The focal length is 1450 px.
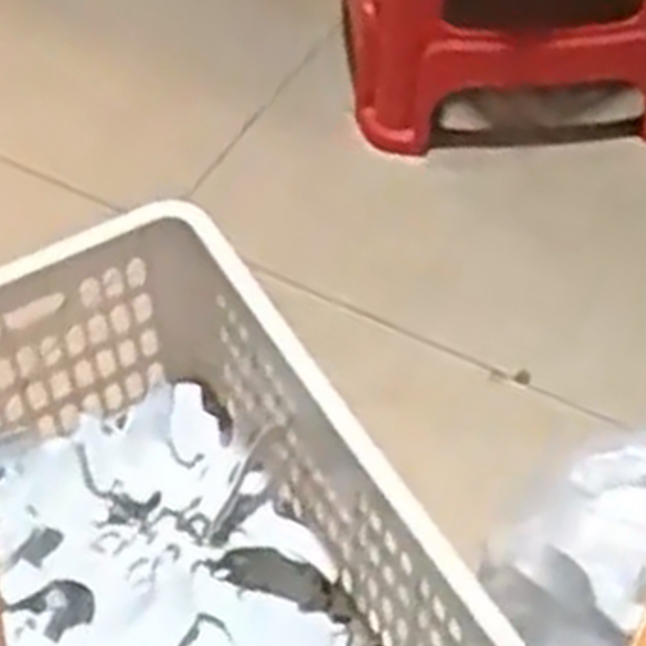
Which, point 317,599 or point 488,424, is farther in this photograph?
point 488,424

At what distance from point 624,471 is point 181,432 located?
36.1 centimetres

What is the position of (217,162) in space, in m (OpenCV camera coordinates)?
(-0.112, -0.170, 1.541)

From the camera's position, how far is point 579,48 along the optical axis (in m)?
1.33

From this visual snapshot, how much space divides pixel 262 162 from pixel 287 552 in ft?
1.82

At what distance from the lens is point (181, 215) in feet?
3.45

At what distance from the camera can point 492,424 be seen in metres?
1.22

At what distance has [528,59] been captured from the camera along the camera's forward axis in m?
1.32

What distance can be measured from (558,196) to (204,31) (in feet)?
1.52

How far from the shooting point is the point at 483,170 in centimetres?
140.1

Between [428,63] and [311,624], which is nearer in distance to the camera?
[311,624]

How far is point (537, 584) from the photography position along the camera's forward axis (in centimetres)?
94.8

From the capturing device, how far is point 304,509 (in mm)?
1101

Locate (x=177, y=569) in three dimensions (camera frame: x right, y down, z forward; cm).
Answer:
(-10.2, 17.3, 106.3)

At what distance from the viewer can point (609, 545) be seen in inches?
35.84

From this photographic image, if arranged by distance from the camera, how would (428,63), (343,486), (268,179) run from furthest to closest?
1. (268,179)
2. (428,63)
3. (343,486)

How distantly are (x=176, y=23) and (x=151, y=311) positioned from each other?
0.58 meters

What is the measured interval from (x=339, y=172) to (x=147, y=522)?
49.7 cm

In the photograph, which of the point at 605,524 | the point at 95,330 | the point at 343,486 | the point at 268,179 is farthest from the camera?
the point at 268,179

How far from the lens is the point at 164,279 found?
1.09 m

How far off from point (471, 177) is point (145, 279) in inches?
16.71

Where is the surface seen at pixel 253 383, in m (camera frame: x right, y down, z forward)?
(-0.051, 0.043, 1.085)

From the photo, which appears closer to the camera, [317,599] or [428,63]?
[317,599]
